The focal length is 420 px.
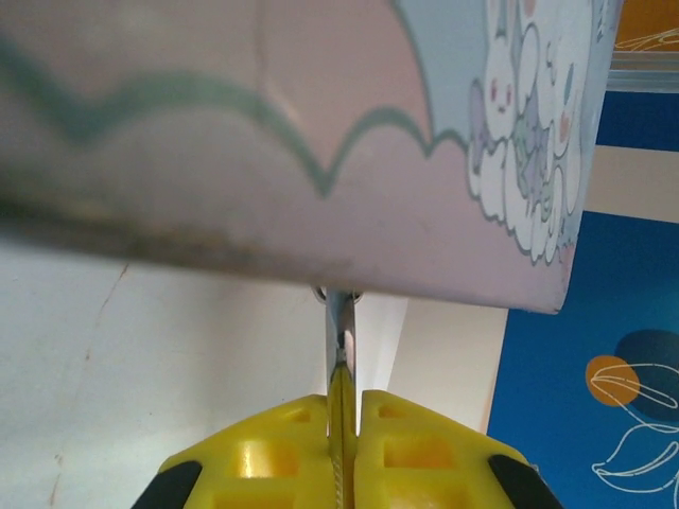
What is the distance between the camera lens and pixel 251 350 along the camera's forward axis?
7.13 inches

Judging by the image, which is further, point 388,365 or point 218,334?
point 388,365

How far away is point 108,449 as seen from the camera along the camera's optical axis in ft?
0.377

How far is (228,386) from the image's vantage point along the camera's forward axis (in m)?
0.168

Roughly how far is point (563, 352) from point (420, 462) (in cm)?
55.3

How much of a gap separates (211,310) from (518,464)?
0.374 ft

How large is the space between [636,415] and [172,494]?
60.9 cm

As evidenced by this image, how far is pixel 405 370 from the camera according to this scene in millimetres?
579

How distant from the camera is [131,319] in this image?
0.374 feet

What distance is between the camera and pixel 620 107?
0.635 metres

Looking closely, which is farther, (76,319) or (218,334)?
(218,334)

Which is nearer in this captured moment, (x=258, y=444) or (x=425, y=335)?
(x=258, y=444)

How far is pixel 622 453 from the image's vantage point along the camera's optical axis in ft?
1.611

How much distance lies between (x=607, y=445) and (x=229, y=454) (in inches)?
23.03

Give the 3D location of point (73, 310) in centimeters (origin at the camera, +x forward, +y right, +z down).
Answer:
(9.7, -6.3, 1.3)

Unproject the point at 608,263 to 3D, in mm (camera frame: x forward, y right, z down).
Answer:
(565, 367, 13)

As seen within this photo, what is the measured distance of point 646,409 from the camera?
50.0 centimetres
